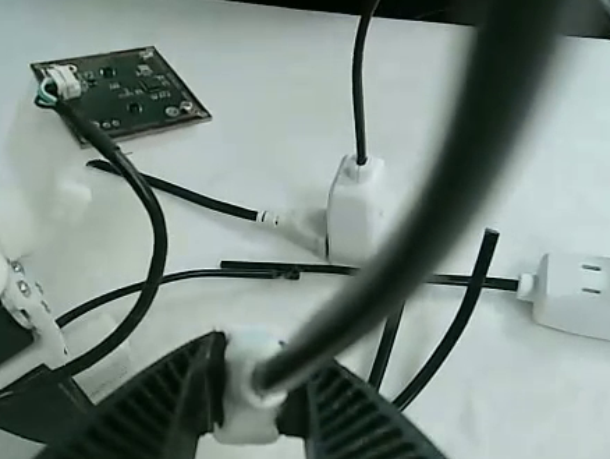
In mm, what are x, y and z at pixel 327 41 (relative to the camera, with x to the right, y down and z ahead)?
(15, -121, 416)

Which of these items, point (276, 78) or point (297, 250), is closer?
point (297, 250)

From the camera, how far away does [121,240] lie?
0.32 metres

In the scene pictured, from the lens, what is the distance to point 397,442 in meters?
0.10

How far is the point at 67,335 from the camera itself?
0.925ft

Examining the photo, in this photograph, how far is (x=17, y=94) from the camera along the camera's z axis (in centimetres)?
40.6

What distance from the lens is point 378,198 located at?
0.26 metres

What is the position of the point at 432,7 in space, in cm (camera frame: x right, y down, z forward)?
(9.3, -16.2, 47.9)

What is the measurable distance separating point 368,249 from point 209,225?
0.09 m

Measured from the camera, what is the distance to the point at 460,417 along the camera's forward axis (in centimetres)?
24.5

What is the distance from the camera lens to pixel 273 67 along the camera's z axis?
403 millimetres

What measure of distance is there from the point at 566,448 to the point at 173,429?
0.18 metres

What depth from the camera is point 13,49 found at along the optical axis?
0.44 meters

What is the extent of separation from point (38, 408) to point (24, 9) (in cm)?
38.3

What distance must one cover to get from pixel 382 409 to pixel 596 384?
179mm

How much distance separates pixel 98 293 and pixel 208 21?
0.758 feet

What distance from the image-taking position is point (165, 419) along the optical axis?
0.10 metres

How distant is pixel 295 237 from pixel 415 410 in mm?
100

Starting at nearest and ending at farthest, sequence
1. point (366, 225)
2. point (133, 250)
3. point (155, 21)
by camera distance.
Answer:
point (366, 225)
point (133, 250)
point (155, 21)

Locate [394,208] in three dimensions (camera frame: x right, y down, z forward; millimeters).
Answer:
(44, -10, 318)

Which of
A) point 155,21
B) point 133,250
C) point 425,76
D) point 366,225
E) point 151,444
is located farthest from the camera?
point 155,21

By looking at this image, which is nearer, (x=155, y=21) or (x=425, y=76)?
(x=425, y=76)
